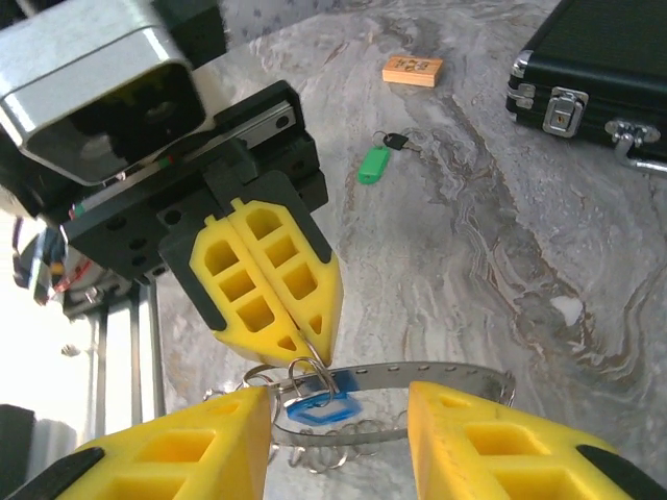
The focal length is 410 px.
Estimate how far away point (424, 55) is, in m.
0.468
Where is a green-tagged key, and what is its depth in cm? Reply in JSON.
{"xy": [373, 164], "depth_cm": 38.5}
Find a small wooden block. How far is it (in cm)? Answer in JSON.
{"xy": [409, 70], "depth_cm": 43.6}
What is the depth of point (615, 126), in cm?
30.8
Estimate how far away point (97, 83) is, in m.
0.089
